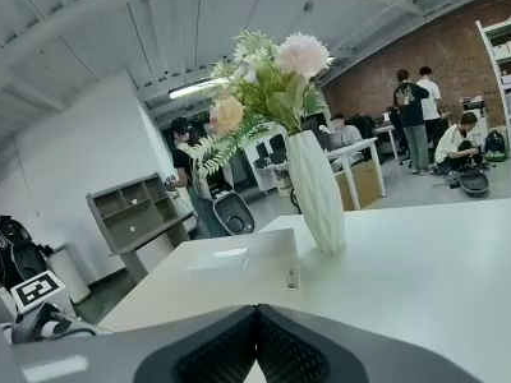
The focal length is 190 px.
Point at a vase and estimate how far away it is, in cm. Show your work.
Pixel: (316, 194)
Endpoints: (297, 199), (337, 186)
Apparent size = sqrt((337 - 297)^2 + (199 - 186)^2) = 42 px
Physical size: about 6.8 cm
Distance = focal length * physical size / apparent size = 190 * 6.8 / 42 = 30.8 cm
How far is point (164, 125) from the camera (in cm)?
377.8
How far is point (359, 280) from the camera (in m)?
0.237
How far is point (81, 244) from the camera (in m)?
2.006
